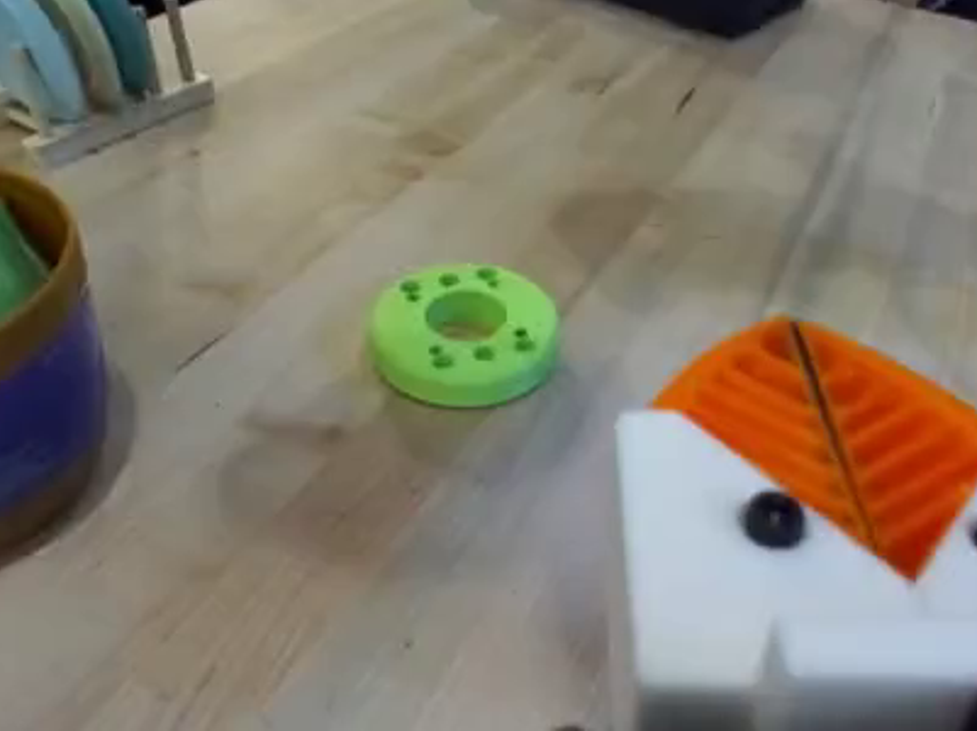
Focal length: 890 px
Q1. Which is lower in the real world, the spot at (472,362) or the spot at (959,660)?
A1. spot at (472,362)

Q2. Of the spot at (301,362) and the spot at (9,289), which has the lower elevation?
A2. spot at (301,362)

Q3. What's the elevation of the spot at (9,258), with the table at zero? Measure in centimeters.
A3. 8.3

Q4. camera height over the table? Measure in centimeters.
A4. 28.4

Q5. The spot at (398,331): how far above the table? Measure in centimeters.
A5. 2.0

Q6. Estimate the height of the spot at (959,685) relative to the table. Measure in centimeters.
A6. 22.5

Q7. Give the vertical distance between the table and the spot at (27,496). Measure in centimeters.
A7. 2.8

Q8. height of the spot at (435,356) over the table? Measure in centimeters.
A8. 1.9

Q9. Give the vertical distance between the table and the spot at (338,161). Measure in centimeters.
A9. 0.0

